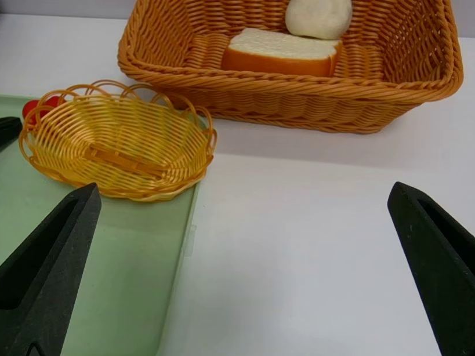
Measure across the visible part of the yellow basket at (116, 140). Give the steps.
True size: about 17.7 cm
Opposite edges: (31, 111), (207, 165)
Apparent size = sqrt((207 - 31)^2 + (165 - 111)^2) = 184 px
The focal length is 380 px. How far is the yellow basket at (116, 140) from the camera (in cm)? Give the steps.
Depth = focal length * true size / apparent size = 380 * 17.7 / 184 = 36.6 cm
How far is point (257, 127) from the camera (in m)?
0.403
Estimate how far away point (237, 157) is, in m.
0.384
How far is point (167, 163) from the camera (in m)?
0.367
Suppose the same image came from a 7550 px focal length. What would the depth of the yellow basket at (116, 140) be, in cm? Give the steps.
Depth = focal length * true size / apparent size = 7550 * 17.7 / 184 = 726.3 cm
